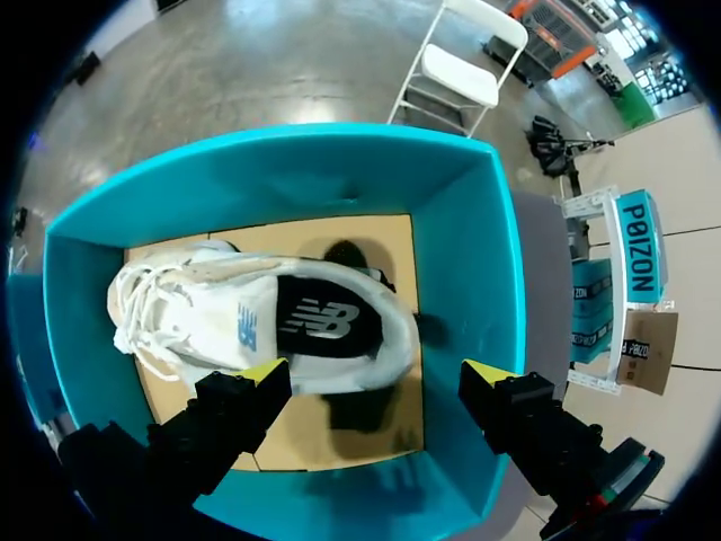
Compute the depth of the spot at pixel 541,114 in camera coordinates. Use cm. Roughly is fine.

148 cm.

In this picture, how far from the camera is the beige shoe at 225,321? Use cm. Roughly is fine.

12 cm.

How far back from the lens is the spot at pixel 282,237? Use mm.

211 mm.

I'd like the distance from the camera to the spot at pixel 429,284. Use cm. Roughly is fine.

21 cm.

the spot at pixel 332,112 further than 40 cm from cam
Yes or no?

Yes.

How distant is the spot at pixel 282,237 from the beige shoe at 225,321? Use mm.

113 mm.

